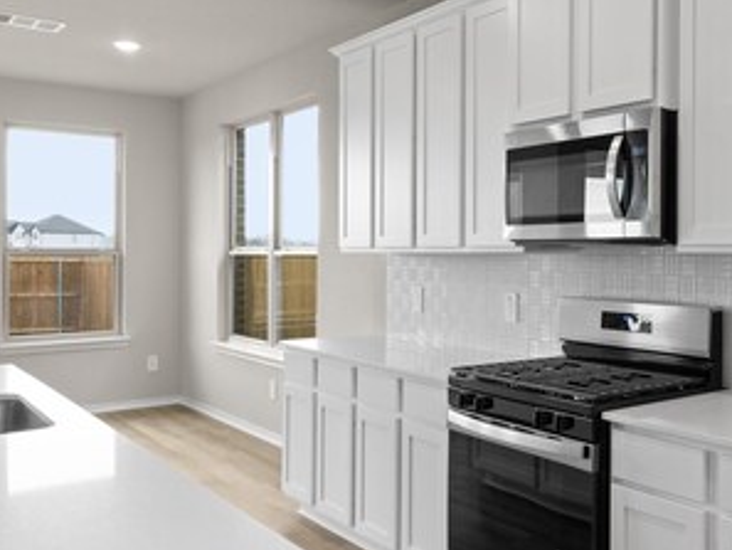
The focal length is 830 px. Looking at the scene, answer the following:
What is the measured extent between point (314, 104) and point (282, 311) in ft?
4.97

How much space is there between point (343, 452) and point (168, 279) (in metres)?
4.07

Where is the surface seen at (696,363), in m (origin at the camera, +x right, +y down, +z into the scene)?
(1.09, 0.30, 2.62)

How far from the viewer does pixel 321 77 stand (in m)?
5.40

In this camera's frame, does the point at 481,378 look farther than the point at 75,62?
No

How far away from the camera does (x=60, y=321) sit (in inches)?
287

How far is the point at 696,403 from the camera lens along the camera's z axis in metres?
2.41

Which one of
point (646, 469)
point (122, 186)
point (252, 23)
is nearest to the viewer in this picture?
point (646, 469)

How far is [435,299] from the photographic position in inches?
168

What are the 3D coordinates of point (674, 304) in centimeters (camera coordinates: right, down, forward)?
(106, 10, 273)

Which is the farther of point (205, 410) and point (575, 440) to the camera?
point (205, 410)

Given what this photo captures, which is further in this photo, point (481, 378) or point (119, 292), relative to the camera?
point (119, 292)

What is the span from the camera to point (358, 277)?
502 centimetres

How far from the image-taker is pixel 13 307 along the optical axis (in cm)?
707

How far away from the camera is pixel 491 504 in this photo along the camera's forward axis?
281 cm

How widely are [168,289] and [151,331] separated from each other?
378 mm

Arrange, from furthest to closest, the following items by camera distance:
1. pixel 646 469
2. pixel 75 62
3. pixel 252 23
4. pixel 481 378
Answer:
pixel 75 62, pixel 252 23, pixel 481 378, pixel 646 469

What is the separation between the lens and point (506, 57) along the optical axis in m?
3.27

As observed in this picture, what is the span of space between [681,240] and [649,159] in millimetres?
273

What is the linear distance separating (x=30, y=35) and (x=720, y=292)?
4.61 metres

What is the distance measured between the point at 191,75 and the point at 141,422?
2693 mm

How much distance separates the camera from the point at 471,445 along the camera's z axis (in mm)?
2900

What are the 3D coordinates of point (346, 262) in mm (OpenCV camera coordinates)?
(-99, -78, 5157)
